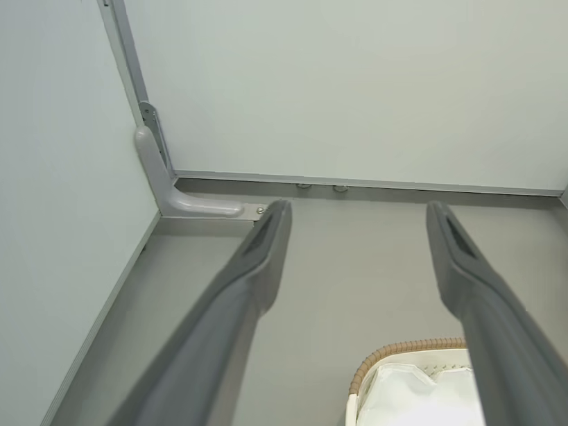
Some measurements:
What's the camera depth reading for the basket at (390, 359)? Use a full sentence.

Seen from the camera, the basket at (390, 359) lies at a depth of 0.410 m.

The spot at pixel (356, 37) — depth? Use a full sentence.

The scene depth at the spot at pixel (356, 37) is 0.561 m.

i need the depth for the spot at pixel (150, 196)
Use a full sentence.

Looking through the camera, the spot at pixel (150, 196) is about 0.670 m away.

